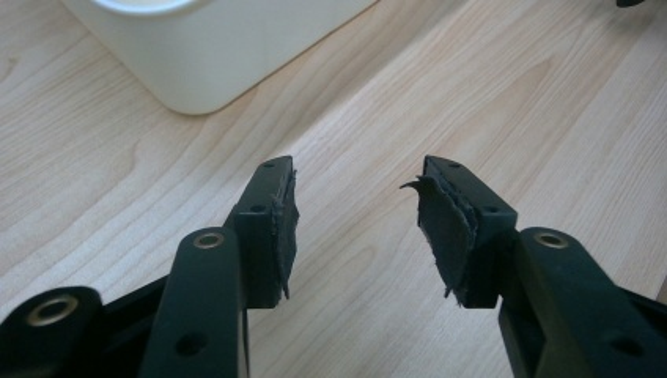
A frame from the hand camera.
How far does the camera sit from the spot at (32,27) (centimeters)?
21.0 centimeters from the camera.
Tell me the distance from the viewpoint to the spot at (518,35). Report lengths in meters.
The spot at (518,35) sits about 0.250 meters away.
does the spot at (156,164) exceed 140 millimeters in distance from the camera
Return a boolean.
true
